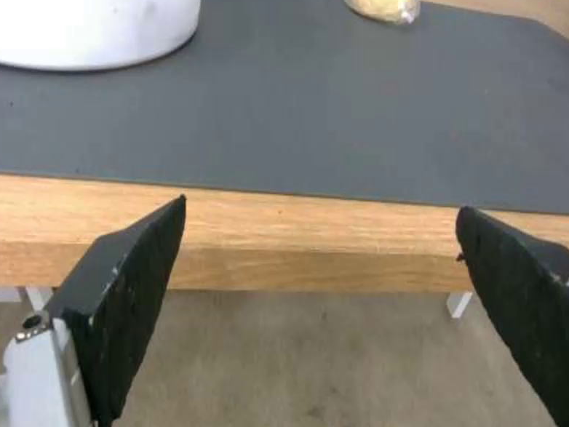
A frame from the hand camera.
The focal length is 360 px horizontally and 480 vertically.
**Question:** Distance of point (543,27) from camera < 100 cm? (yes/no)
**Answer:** Yes.

